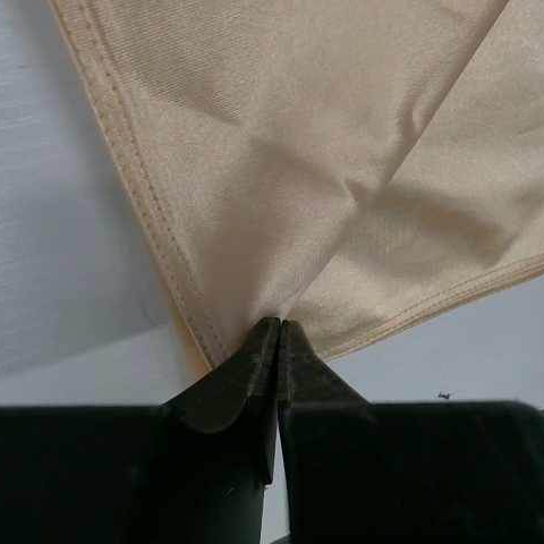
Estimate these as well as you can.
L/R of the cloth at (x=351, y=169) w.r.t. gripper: Right
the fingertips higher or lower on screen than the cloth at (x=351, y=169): Lower
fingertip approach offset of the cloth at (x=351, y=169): 4 cm
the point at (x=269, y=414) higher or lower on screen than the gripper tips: Lower
